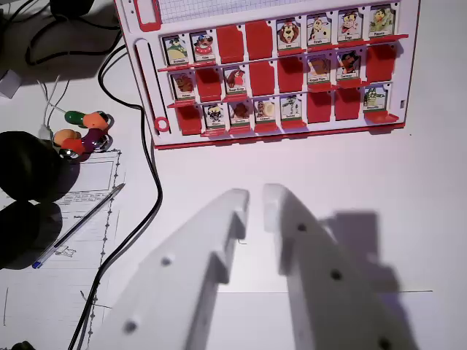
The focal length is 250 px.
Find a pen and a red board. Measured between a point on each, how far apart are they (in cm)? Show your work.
Pen: at (90, 214), depth: about 31.7 cm
Red board: at (229, 36), depth: about 26.9 cm
Gap across the image: about 26.5 cm
Depth gap = 31.7 - 26.9 = 4.8 cm
Total distance = sqrt(gap across the image^2 + depth gap^2) = sqrt(26.5^2 + 4.8^2) = 26.9 cm
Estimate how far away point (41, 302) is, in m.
0.291
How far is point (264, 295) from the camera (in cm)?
25.8
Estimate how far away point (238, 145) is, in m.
0.324
